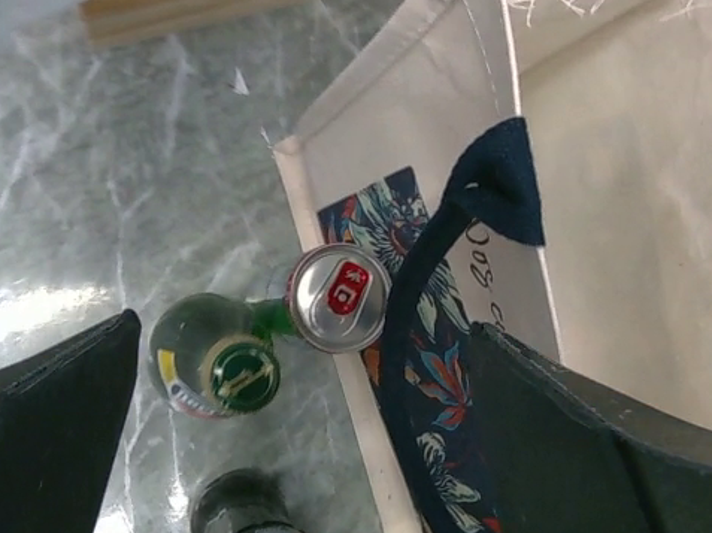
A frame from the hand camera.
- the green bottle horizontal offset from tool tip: 3.2 centimeters left
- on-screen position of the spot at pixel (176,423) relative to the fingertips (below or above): below
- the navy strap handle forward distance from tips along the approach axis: 4.4 centimeters
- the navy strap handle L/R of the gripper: right
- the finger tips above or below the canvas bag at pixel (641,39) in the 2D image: below
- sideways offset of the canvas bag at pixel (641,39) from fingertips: 15.1 centimeters right
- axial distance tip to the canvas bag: 17.4 centimeters
